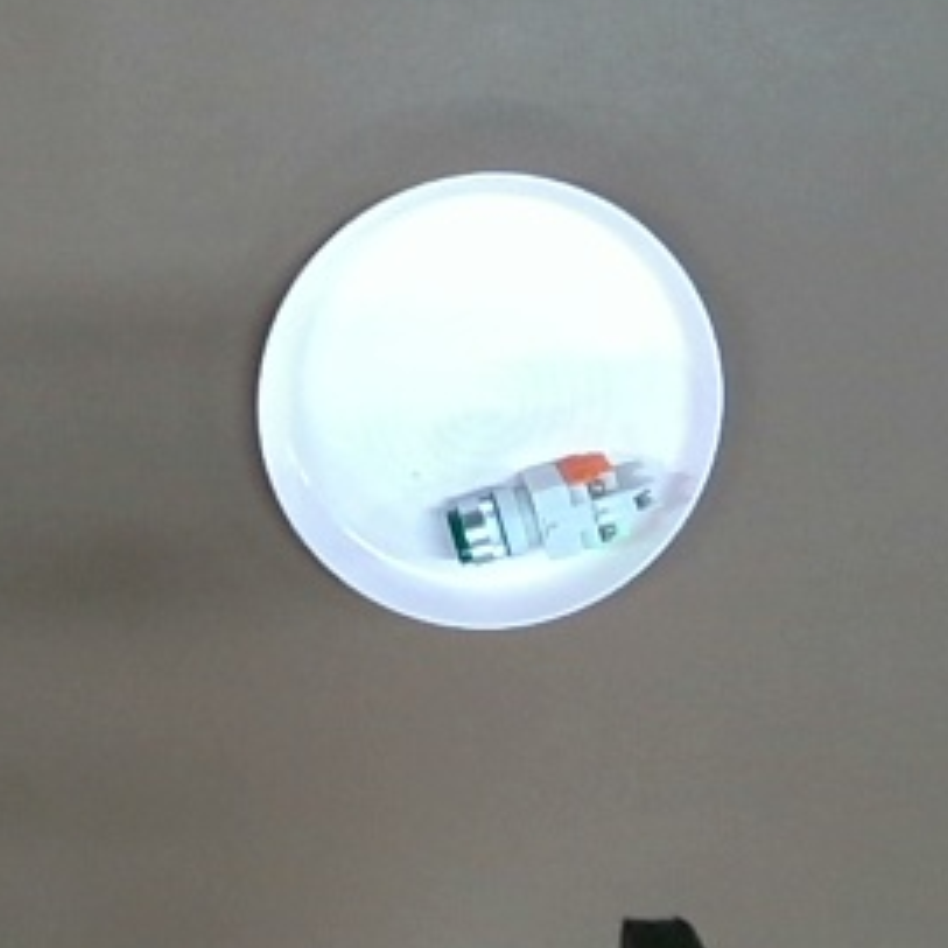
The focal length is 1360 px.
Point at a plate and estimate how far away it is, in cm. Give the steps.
Location: (494, 327)
Edge pixels: (260, 400), (722, 400)
Span in pixels = 722 - 260 = 462 px
True span ≈ 18.6 cm
Distance from the camera = focal length * true span / span in pixels = 1360 * 18.6 / 462 = 54.8 cm
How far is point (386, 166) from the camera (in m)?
0.539
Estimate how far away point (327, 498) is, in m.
0.563
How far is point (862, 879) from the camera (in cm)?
60.2
